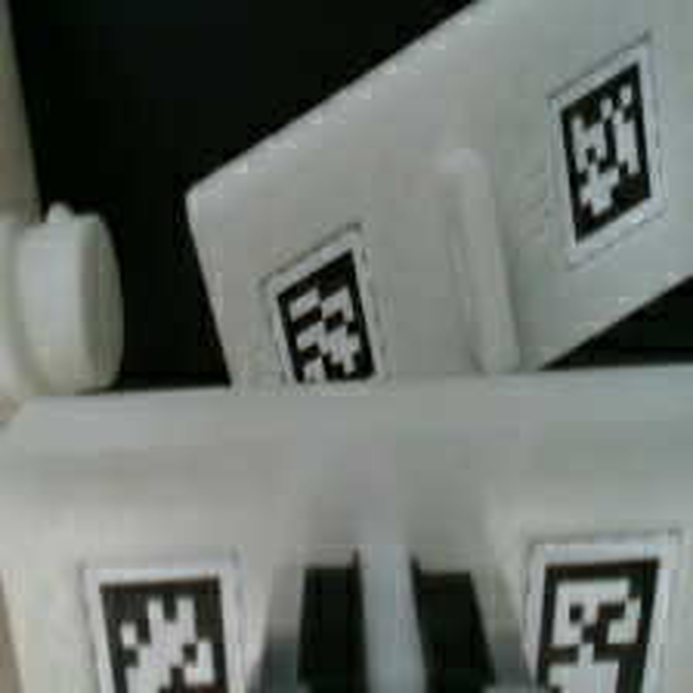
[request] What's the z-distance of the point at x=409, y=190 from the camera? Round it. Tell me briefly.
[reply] Its depth is about 0.12 meters.
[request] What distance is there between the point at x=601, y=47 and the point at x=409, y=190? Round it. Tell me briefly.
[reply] About 0.05 meters.
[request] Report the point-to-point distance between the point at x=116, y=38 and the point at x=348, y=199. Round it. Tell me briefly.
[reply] I get 0.06 meters.
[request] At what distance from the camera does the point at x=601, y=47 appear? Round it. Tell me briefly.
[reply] Somewhere near 0.12 meters.
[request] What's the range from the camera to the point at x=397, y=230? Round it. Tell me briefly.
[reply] Close to 0.12 meters.
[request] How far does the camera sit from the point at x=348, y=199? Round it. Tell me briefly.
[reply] It's about 0.12 meters away.
